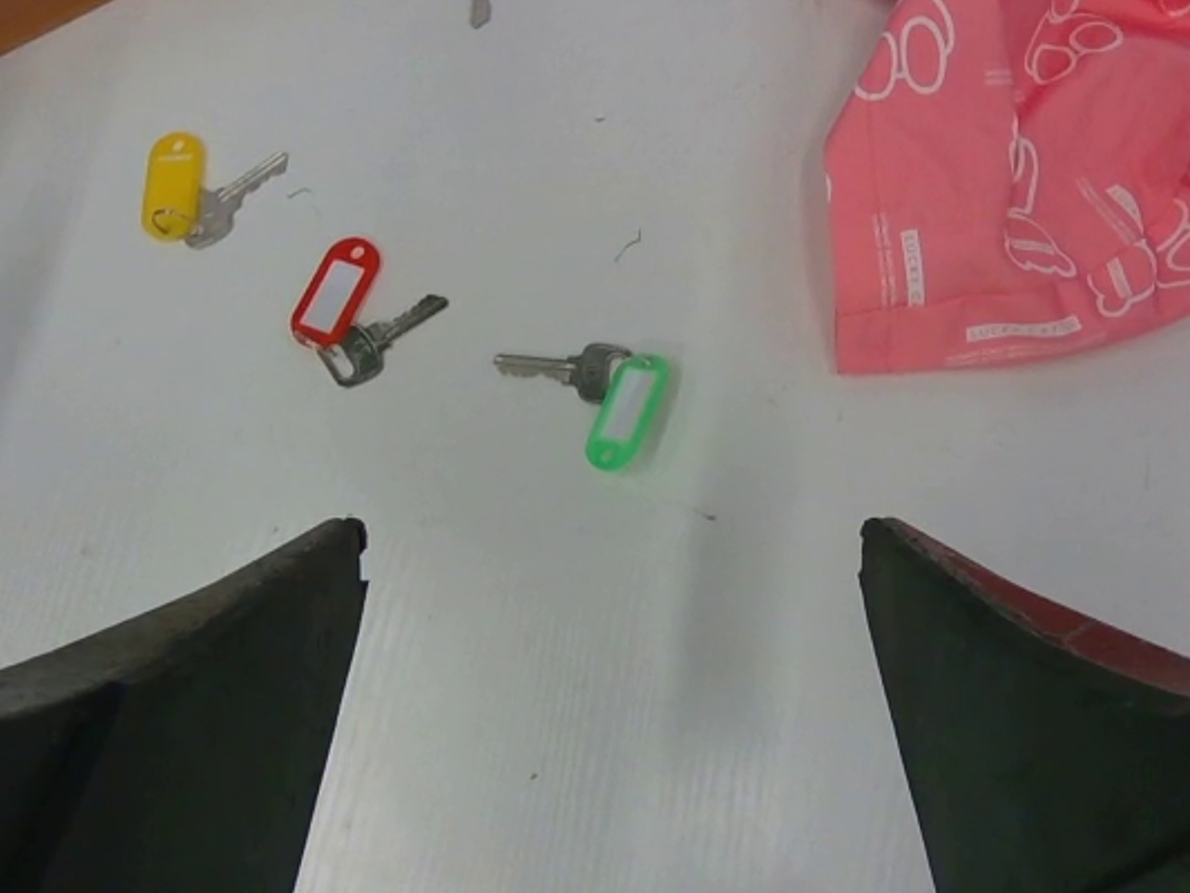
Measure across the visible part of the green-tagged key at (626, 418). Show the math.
Physical size ~ 4.6 cm
Edge pixels: (606, 469), (651, 355)
Size in the image = sqrt((651 - 606)**2 + (469 - 355)**2) = 123 px
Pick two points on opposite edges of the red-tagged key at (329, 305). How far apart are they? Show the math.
Physical size ~ 4.6 cm
Edge pixels: (308, 343), (365, 242)
Size in the image = sqrt((365 - 308)**2 + (343 - 242)**2) = 116 px
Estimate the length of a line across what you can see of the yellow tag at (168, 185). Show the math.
Physical size ~ 2.3 cm
Edge pixels: (145, 182), (200, 190)
Size in the image = sqrt((200 - 145)**2 + (190 - 182)**2) = 56 px
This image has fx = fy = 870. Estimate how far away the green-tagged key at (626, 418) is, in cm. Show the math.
Depth = focal length * physical size / size in the image = 870 * 4.6 / 123 = 32.5 cm
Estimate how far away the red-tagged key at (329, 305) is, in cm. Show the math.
Depth = focal length * physical size / size in the image = 870 * 4.6 / 116 = 34.5 cm
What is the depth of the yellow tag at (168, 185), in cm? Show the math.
Depth = focal length * physical size / size in the image = 870 * 2.3 / 56 = 35.7 cm
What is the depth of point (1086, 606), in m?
0.31
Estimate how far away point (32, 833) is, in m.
0.07
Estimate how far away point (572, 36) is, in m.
0.37
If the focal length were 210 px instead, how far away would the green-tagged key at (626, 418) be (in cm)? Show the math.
Depth = focal length * physical size / size in the image = 210 * 4.6 / 123 = 7.9 cm
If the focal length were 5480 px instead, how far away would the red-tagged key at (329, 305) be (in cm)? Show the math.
Depth = focal length * physical size / size in the image = 5480 * 4.6 / 116 = 217.3 cm
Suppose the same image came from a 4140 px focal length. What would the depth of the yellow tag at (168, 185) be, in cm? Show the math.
Depth = focal length * physical size / size in the image = 4140 * 2.3 / 56 = 170.0 cm
